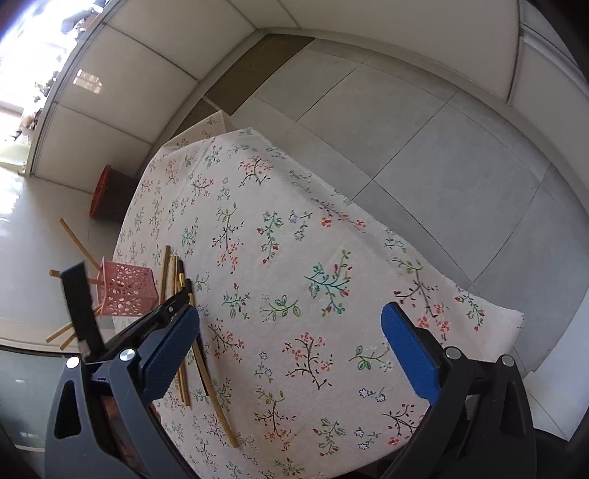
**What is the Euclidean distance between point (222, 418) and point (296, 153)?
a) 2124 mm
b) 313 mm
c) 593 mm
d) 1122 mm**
c

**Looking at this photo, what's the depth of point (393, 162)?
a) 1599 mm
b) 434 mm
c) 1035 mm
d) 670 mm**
b

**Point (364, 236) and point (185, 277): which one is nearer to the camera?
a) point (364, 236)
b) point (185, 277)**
a

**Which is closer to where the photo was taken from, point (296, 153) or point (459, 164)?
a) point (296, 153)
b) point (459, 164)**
b

